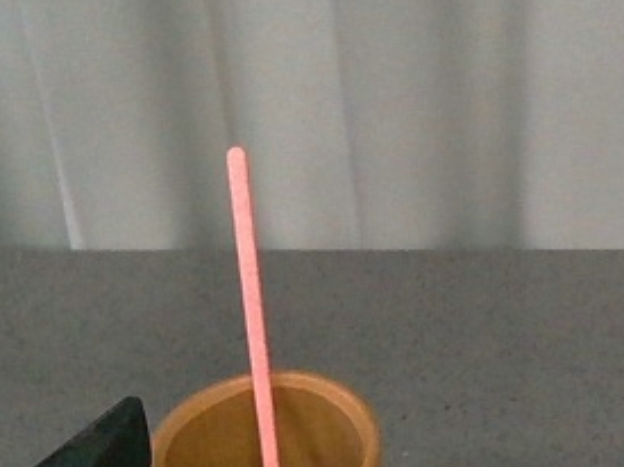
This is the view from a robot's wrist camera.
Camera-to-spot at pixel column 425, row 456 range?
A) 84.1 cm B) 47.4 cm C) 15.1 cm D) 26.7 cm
B
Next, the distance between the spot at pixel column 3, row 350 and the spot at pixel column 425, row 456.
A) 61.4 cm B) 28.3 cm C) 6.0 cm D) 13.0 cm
B
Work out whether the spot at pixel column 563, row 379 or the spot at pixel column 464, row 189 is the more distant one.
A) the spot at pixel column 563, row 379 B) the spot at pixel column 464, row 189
B
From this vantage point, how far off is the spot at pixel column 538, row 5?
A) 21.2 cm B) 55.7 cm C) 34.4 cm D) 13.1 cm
B
